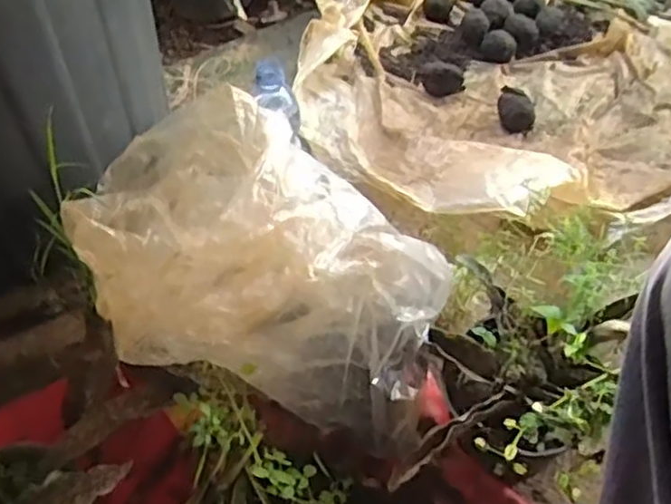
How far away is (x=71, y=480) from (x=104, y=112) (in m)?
0.346

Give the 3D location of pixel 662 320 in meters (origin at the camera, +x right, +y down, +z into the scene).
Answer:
(0.201, 0.042, 0.432)

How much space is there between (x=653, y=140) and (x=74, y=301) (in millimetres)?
803

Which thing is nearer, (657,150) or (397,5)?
(657,150)

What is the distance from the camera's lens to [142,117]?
0.760m

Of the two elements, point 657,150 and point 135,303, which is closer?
point 135,303

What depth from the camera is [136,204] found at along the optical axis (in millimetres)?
657

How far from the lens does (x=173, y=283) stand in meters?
0.582

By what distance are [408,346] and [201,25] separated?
2.669 ft

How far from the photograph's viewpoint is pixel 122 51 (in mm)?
702

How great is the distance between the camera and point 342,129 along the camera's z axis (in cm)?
100.8

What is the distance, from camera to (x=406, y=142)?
3.154ft

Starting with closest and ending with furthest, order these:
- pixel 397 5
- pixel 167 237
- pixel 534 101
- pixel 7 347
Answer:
1. pixel 167 237
2. pixel 7 347
3. pixel 534 101
4. pixel 397 5

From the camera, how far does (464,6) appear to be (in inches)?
47.90

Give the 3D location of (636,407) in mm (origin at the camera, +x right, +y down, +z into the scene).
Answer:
(202, 104, 473)

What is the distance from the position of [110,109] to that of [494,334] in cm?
43.4

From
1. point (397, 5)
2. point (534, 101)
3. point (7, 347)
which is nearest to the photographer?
point (7, 347)

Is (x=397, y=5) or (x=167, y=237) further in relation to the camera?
(x=397, y=5)

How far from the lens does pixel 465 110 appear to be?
104.9 cm

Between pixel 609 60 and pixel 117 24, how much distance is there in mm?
783

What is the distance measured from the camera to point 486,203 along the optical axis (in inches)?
32.25

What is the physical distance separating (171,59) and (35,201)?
1.985 ft

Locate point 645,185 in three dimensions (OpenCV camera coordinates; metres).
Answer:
(0.413, -0.089, 0.938)
